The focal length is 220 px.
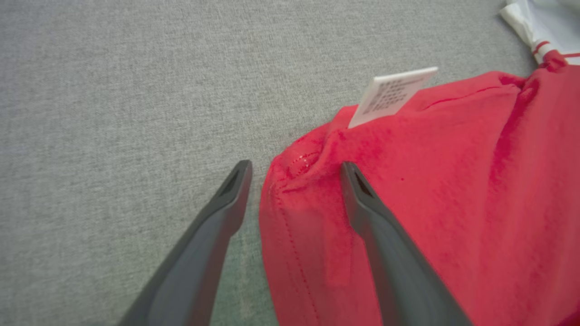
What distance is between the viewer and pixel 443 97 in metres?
0.126

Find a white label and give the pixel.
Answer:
(390,95)

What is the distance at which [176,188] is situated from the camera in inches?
4.19

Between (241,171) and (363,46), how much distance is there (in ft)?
0.401

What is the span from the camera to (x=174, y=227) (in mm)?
101

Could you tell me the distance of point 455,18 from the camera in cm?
18.1

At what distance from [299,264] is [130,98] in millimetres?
122

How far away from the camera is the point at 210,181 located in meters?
0.110

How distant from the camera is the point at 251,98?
0.127 meters

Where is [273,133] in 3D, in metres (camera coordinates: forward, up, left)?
(0.122, 0.013, 0.009)

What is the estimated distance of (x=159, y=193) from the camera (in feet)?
0.343

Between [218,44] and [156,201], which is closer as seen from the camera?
[156,201]

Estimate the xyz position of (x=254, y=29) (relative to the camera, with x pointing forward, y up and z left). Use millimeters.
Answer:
(144, 84, 24)

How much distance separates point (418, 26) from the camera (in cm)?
16.9

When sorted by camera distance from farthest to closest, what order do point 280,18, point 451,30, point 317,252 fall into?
point 451,30, point 280,18, point 317,252

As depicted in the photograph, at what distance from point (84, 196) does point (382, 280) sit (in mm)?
129

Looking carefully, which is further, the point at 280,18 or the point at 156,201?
the point at 280,18

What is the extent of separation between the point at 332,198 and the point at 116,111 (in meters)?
0.121
